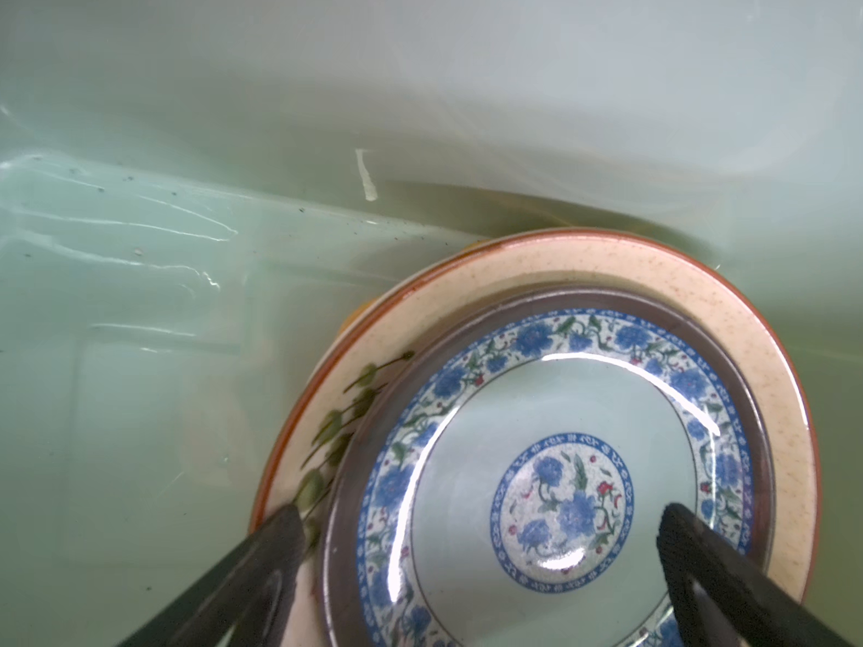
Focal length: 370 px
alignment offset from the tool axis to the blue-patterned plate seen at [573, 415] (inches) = right by 1.2, up by 0.1
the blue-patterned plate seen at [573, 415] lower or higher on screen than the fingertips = higher
